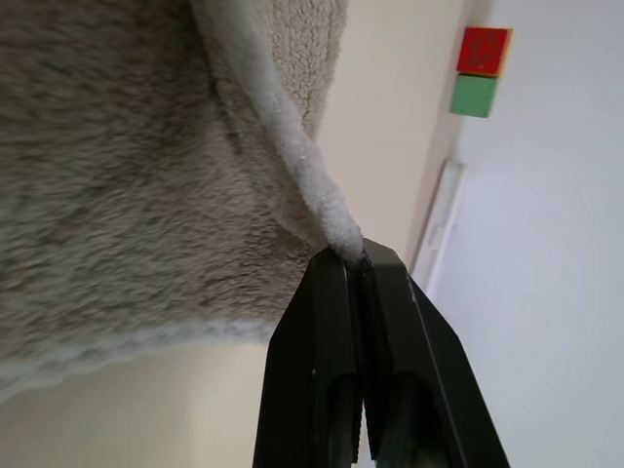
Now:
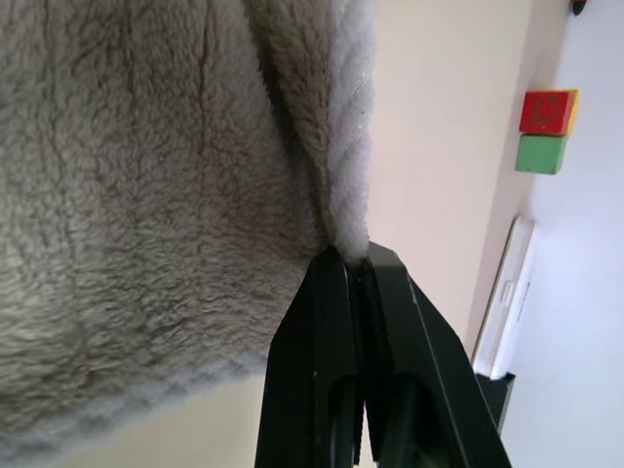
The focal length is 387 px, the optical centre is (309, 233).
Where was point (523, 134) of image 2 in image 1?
[459, 73]
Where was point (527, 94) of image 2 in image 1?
[467, 30]
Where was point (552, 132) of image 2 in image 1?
[488, 72]
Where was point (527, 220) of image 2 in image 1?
[456, 164]
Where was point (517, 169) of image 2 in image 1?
[451, 110]
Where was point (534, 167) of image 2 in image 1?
[468, 109]
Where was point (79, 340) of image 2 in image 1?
moved
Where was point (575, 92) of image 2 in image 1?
[511, 30]
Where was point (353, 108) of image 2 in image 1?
moved
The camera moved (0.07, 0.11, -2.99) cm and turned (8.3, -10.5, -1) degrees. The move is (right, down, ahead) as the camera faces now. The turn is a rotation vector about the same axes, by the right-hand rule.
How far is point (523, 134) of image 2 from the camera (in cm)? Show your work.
Same point in image 1: (459, 73)
Lens distortion: small
Without the rotation = (459, 73) rotated by (-8.3, 10.5, 1) degrees = (540, 127)
Disparity in x = 540 − 523 = 17 px
Pixels from centre = 540 − 309 = 231 px
Depth = (focal length × move right − pixels from centre × move ahead) ÷ disparity = (387 × 0.07 − 231 × (-2.99)) ÷ 17 = (27.09 − (-690.69)) ÷ 17 = 717.78 ÷ 17 = 42.2 cm
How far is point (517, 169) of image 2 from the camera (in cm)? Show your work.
Same point in image 1: (451, 110)
Lens distortion: small
Without the rotation = (451, 110) rotated by (-8.3, 10.5, 1) degrees = (533, 165)
Disparity in x = 533 − 517 = 16 px
Pixels from centre = 533 − 309 = 224 px
Depth = (focal length × move right − pixels from centre × move ahead) ÷ disparity = (387 × 0.07 − 224 × (-2.99)) ÷ 16 = (27.09 − (-669.76)) ÷ 16 = 696.85 ÷ 16 = 43.6 cm
